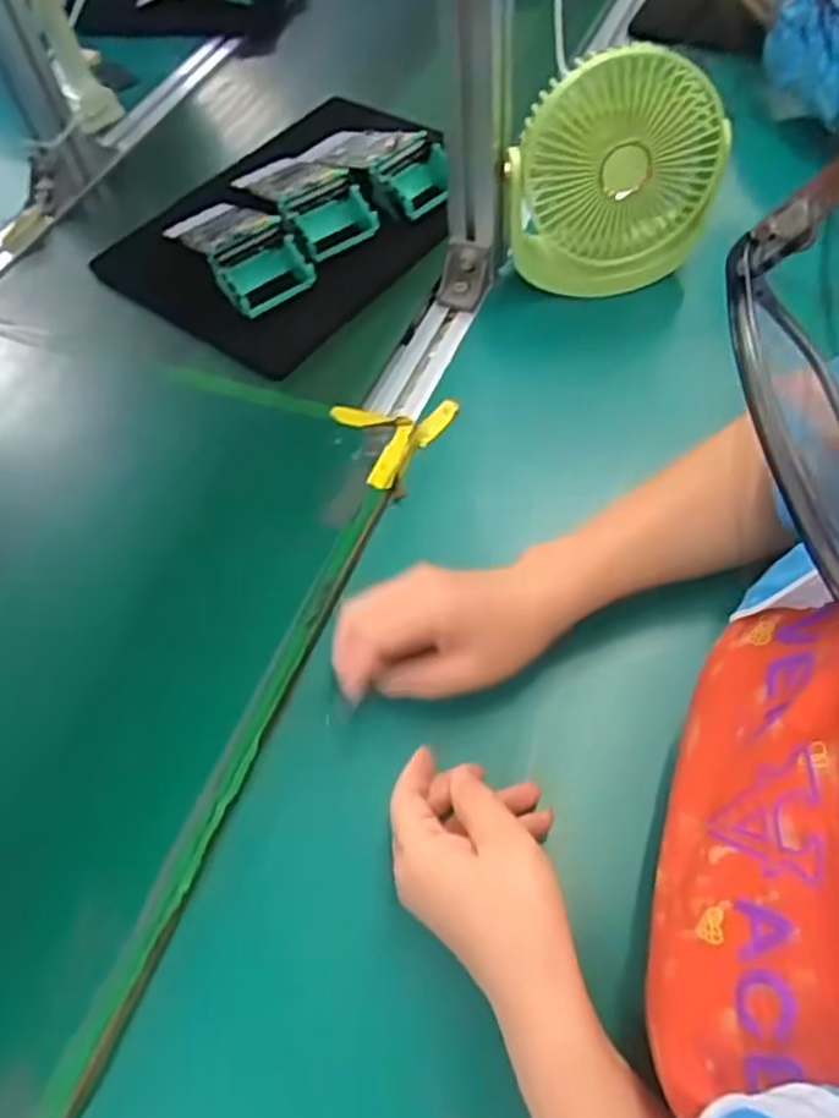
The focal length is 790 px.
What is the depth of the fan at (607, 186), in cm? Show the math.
Endpoints: (622, 45), (622, 294)
Real size ~ 19.2 cm
Size in the image = 294 - 45 = 249 px
Distance = focal length * real size / size in the image = 790 * 19.2 / 249 = 60.9 cm
